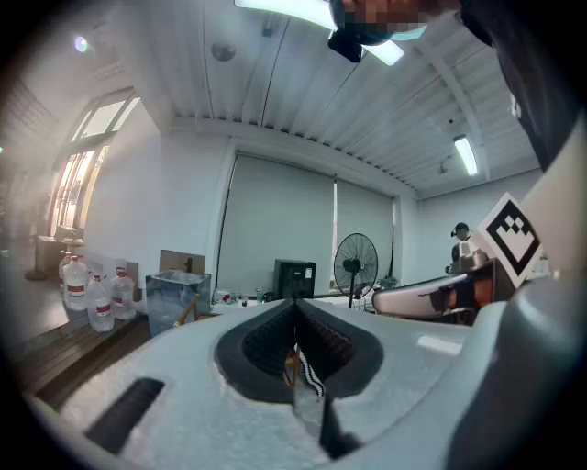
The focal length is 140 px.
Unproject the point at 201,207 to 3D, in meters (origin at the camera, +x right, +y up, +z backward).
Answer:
(-1.199, 0.316, -1.576)

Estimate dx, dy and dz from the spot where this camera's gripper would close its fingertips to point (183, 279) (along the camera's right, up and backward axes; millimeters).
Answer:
(-1252, -489, -1161)

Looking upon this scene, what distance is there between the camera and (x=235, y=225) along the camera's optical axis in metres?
1.88

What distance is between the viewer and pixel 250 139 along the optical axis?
72.57 inches

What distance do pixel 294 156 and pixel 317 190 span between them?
70.2 centimetres

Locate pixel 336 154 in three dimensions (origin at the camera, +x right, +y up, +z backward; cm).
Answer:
(76.5, 140.8, -229.0)

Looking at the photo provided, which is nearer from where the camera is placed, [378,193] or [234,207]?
[234,207]

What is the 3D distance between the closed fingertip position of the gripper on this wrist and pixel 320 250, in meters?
2.21

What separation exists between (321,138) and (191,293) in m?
2.73

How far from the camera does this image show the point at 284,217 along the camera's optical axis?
6.976ft

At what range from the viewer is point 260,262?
1.93 metres

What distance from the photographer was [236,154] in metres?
1.96

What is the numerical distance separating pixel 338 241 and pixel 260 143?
2091 mm

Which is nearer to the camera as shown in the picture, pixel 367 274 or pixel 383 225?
pixel 367 274

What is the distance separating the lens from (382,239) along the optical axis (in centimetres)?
282.3

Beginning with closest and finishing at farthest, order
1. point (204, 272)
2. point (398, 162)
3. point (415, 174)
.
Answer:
point (204, 272)
point (398, 162)
point (415, 174)

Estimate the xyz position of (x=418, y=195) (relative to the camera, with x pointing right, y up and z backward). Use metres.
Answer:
(3.637, 1.040, -3.180)

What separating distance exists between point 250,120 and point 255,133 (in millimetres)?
228

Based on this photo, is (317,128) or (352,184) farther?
(352,184)

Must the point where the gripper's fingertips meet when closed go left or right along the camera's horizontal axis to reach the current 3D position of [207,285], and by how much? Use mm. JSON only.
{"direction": "left", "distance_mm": 976}

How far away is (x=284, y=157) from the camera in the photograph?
215.9 centimetres

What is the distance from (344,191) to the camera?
2.58 meters

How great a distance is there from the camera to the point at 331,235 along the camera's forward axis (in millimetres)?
2359

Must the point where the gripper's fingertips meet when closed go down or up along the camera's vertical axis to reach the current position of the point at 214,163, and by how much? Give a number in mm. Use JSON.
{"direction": "up", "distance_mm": 1008}

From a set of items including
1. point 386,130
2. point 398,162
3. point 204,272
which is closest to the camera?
point 204,272

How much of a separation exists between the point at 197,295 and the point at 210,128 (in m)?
2.22

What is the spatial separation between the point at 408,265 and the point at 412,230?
913mm
